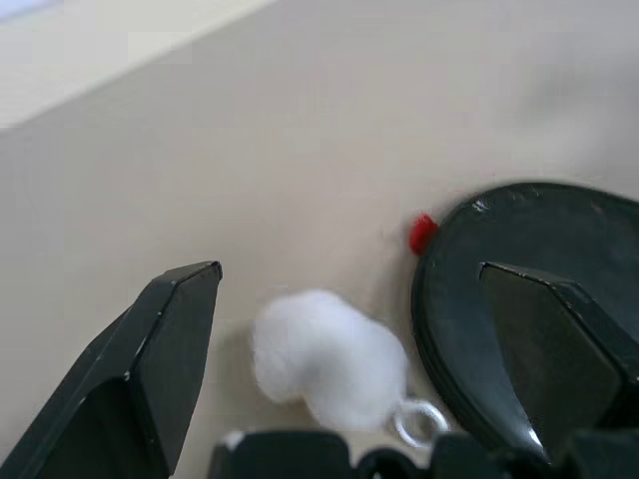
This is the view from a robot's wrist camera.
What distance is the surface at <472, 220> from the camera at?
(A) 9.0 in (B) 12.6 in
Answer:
(A)
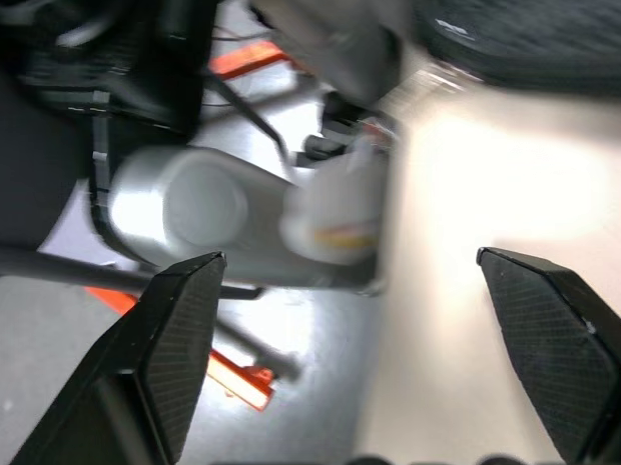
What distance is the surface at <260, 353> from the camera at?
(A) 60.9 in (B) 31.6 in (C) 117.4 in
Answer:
(B)
